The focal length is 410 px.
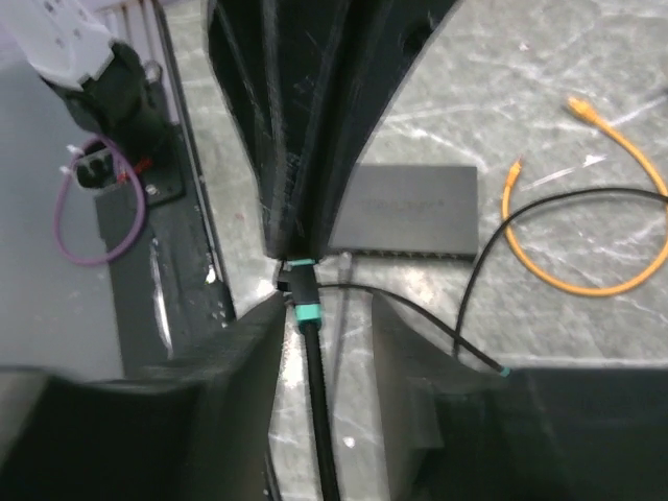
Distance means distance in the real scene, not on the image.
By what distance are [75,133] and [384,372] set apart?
2.061 ft

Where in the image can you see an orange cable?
(591, 290)

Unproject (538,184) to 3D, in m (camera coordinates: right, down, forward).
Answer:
(0.211, -0.069, 0.440)

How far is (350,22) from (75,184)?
558 millimetres

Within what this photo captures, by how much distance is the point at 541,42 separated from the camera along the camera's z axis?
51.0cm

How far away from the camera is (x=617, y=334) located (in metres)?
0.373

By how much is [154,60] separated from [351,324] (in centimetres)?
48.9

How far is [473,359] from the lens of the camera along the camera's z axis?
1.255ft

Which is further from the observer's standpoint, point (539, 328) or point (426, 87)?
point (426, 87)

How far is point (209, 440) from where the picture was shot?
0.220 feet

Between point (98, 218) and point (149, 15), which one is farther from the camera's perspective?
point (149, 15)

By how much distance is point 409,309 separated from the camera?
41.0 centimetres

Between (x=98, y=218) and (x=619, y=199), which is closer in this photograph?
(x=619, y=199)

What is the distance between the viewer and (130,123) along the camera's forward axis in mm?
469

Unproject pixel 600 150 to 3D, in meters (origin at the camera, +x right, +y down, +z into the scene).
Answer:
(0.282, -0.106, 0.443)

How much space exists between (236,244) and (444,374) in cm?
41.6

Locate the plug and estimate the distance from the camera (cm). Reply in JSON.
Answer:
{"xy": [303, 303], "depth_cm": 12.8}

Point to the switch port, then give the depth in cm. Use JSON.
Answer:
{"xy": [407, 254], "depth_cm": 41.5}

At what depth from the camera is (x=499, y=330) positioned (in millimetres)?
390

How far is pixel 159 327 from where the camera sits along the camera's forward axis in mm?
438
